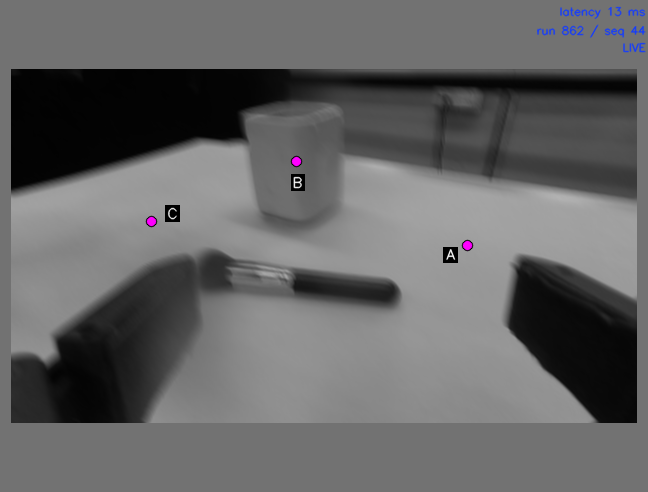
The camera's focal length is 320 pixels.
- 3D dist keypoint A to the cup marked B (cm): 18
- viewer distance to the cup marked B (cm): 30
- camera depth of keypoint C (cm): 37
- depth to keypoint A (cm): 30
